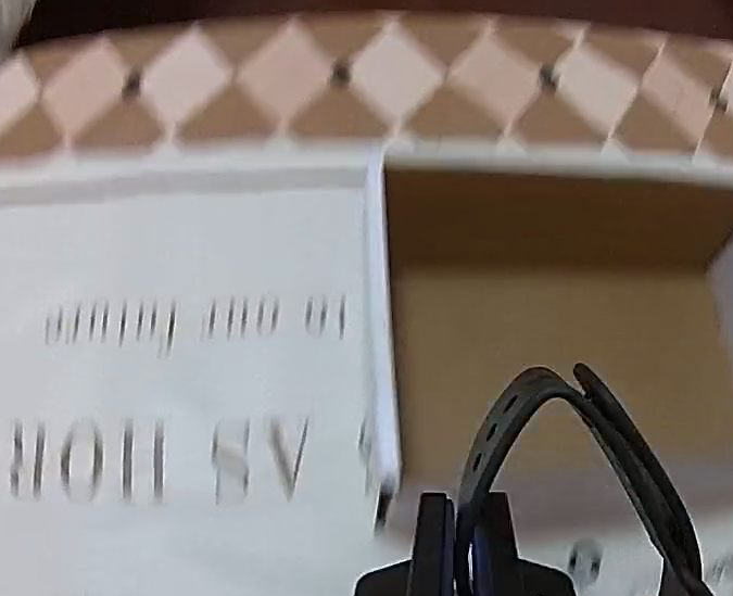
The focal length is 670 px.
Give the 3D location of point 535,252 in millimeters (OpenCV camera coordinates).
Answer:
(77, -21, 296)

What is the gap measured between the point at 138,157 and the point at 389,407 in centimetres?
21.4

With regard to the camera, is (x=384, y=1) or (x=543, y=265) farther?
(x=384, y=1)

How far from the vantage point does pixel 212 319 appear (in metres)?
0.290

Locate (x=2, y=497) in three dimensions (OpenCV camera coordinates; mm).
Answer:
(-158, 81, 245)

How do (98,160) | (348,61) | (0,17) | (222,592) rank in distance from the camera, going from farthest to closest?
(0,17), (348,61), (98,160), (222,592)

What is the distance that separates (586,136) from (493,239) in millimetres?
116

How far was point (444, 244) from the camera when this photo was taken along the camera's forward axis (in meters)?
0.287

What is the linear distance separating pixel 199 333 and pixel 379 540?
0.384 ft

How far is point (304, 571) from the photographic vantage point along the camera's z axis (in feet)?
0.785

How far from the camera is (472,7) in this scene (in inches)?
43.77

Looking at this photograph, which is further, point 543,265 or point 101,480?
point 543,265

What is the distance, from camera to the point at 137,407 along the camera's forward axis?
0.269 m

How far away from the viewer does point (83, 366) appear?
0.277 metres

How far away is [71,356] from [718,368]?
0.985ft

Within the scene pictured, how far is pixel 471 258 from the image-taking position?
0.297 m

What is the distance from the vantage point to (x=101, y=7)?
1082 mm

